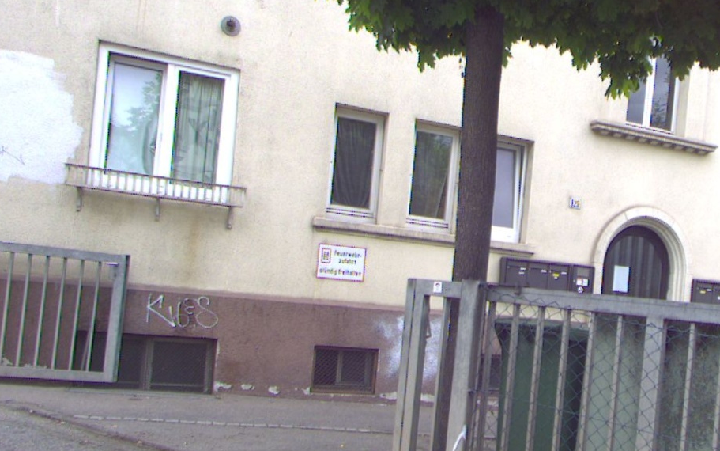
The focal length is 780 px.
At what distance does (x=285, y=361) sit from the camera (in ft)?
26.1

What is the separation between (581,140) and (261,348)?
4.23m

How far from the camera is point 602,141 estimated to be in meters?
8.95

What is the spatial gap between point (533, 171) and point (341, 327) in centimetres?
273

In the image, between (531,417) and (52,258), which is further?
(531,417)

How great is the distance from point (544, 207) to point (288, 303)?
3.05 m

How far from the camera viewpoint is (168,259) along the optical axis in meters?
7.82

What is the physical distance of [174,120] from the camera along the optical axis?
7907 mm

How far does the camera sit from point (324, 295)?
8.17 meters

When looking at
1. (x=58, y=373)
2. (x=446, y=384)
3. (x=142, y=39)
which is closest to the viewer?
(x=446, y=384)

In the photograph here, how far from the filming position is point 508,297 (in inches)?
146

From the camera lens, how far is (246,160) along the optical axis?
804 cm

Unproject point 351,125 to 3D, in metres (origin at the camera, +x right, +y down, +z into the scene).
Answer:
(-0.06, -1.01, 8.49)

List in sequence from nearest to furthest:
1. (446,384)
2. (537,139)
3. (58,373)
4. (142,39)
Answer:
(446,384)
(58,373)
(142,39)
(537,139)

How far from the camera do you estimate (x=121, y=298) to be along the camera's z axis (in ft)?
24.7

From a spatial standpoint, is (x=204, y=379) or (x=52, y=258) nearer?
(x=52, y=258)

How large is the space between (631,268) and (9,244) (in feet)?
21.5

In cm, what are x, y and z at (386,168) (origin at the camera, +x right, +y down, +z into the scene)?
(30, -57, 837)

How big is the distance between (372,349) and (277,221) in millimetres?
1558

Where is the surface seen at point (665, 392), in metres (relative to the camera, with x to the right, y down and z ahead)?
(1.34, 0.71, 3.23)

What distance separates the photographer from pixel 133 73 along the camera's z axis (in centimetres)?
809

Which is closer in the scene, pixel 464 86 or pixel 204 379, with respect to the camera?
pixel 464 86

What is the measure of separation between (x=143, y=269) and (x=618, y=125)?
17.5 ft
